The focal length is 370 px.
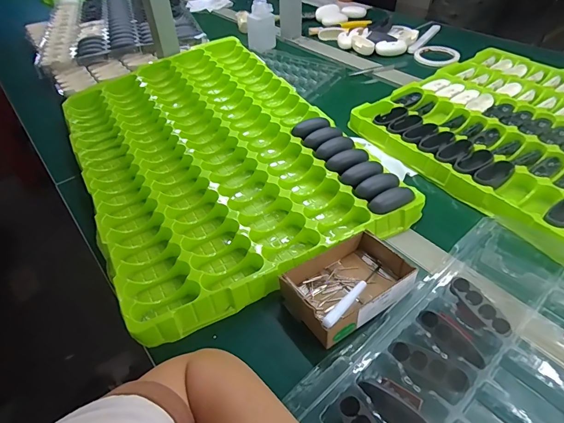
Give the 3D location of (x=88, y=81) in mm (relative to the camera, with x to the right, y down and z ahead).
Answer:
(-419, -280, 771)

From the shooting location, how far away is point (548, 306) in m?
0.39

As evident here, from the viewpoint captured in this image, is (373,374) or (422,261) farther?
(422,261)

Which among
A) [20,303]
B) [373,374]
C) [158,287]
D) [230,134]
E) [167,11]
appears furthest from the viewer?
[20,303]

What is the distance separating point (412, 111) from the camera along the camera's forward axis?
65.2cm

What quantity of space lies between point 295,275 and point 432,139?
32.7cm

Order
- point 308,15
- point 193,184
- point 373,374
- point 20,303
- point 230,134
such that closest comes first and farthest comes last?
point 373,374 < point 193,184 < point 230,134 < point 308,15 < point 20,303

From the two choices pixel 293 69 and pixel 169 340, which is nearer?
pixel 169 340

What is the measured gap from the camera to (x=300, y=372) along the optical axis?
359mm

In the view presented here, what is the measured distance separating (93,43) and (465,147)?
827 millimetres

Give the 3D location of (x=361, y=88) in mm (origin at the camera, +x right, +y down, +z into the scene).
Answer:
(168, -264, 807)

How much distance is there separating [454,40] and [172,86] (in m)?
1.50

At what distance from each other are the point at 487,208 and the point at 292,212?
0.845 feet

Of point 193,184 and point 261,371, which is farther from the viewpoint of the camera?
point 193,184

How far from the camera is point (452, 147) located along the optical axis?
57.1cm

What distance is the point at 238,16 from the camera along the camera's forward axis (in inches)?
40.95

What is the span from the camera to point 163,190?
520 millimetres

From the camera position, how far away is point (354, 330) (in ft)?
1.24

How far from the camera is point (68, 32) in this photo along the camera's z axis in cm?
96.5

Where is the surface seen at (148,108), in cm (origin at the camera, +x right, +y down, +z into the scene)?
(-24.5, -18.9, 66.1)

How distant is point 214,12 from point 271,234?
1013 mm

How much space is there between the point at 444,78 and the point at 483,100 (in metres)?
0.09

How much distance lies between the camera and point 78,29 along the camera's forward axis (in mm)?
987
